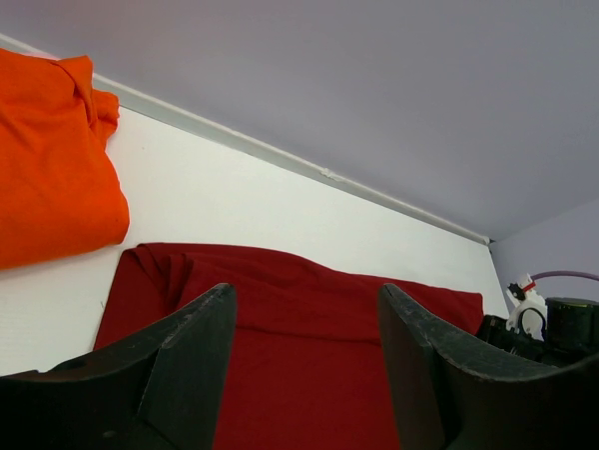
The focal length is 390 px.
Distance from the claw tips to the red t-shirt at (x=299, y=329) is estimated at 13.2 inches.
Seen from the camera, the orange t-shirt at (x=50, y=169) lies at a depth of 12.6 inches.
To bring the tool in line with the orange t-shirt at (x=50, y=169), nudge it left.
